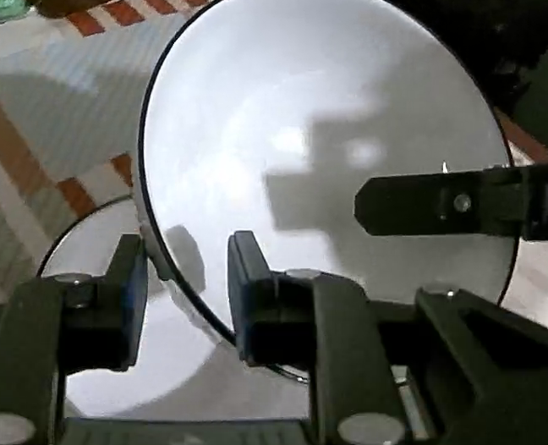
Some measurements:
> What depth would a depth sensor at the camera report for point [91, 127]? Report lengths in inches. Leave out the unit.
14.1
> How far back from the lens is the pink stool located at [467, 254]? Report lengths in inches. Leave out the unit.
no pink stool visible
